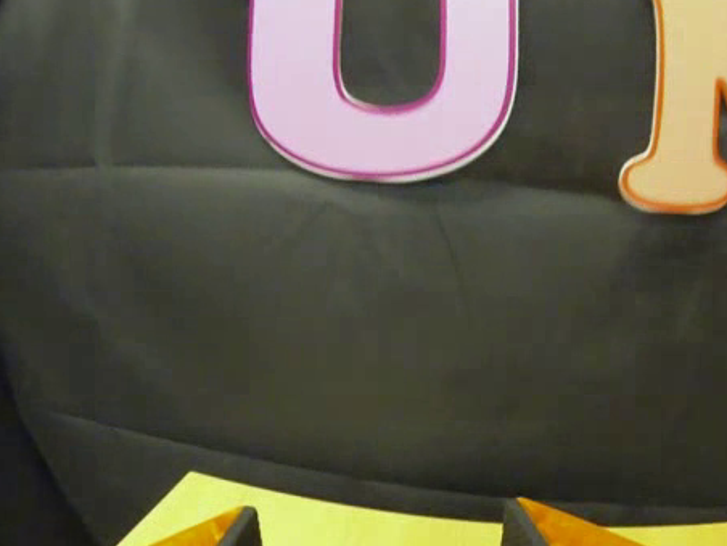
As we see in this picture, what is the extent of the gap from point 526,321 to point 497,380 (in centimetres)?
7.0

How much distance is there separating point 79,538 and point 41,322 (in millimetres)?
471

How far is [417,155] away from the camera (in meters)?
0.417

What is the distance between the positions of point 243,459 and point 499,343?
0.318 m

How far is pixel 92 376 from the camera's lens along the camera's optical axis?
0.546 metres

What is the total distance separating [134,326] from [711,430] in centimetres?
61.0

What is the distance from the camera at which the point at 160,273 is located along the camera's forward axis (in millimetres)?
494

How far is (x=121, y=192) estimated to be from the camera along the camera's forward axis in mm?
487

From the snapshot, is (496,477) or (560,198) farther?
(496,477)

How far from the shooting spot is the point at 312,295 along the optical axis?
0.463 m

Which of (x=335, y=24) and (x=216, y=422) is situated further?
(x=216, y=422)

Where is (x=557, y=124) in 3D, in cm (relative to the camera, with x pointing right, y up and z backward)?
(15.8, 13.9, -38.0)

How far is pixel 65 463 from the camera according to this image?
1.989ft

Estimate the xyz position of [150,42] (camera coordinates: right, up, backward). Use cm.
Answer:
(-23.4, 28.6, -46.9)

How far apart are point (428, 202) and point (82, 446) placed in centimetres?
57.6

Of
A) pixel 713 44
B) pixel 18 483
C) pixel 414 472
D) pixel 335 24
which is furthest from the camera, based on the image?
pixel 18 483

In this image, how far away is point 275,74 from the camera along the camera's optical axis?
43.9 cm

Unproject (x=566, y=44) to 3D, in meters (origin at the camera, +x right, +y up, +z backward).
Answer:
(0.168, 0.218, -0.362)

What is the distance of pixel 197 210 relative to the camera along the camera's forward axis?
18.55 inches

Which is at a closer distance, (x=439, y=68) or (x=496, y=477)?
(x=439, y=68)

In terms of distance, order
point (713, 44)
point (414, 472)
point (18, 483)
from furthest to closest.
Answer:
point (18, 483), point (414, 472), point (713, 44)

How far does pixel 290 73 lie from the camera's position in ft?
1.426

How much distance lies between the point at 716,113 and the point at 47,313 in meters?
0.748
